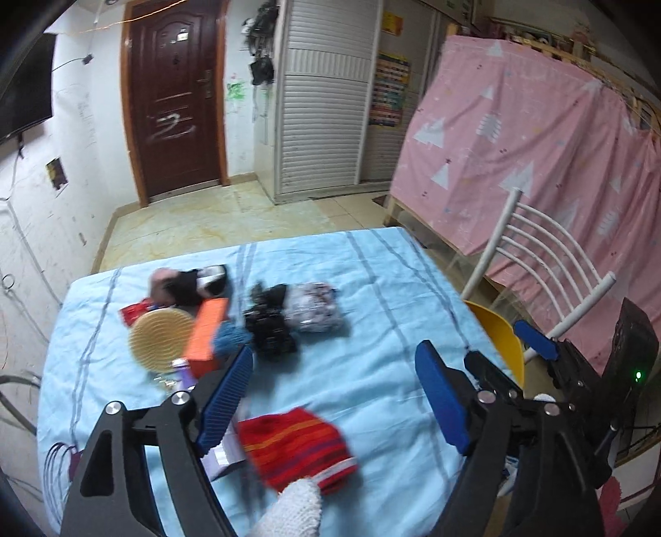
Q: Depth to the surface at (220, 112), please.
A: Seen from the camera, the surface at (220, 112) lies at a depth of 165.8 cm.
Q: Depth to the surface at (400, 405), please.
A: Seen from the camera, the surface at (400, 405) lies at a depth of 20.9 cm.
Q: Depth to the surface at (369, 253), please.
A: Seen from the camera, the surface at (369, 253) lies at a depth of 36.4 cm.
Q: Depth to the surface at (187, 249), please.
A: Seen from the camera, the surface at (187, 249) lies at a depth of 147.6 cm.
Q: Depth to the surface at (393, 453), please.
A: Seen from the camera, the surface at (393, 453) lies at a depth of 17.4 cm.
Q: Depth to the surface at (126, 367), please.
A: Seen from the camera, the surface at (126, 367) lies at a depth of 19.2 cm.
